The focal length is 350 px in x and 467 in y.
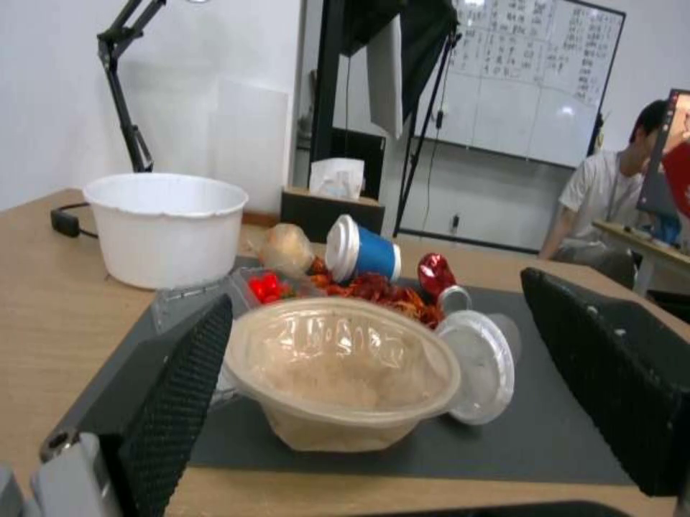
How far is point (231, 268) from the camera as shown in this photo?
55.3cm

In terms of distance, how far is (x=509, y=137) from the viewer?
255.3 cm

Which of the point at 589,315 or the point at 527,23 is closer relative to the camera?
the point at 589,315

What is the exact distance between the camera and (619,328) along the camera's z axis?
8.5cm

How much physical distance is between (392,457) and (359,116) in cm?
242.1

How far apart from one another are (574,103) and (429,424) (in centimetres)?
291.5

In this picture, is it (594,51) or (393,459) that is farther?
(594,51)

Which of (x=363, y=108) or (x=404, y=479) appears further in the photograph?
(x=363, y=108)

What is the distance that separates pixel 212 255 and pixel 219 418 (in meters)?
0.228

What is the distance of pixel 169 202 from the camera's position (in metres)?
0.586

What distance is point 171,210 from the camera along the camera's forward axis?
0.588 meters

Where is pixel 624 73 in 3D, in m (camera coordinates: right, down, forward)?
(2.050, -1.077, 2.533)

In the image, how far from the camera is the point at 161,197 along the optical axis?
0.580 m

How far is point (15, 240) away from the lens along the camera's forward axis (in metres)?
0.513

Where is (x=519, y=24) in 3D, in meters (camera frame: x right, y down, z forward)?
(1.190, -1.255, 2.364)

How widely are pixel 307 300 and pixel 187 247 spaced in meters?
0.202

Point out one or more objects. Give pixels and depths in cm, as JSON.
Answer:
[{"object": "beige plastic bowl", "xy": [345, 373], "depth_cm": 33.6}]

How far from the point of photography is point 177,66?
2.332 ft
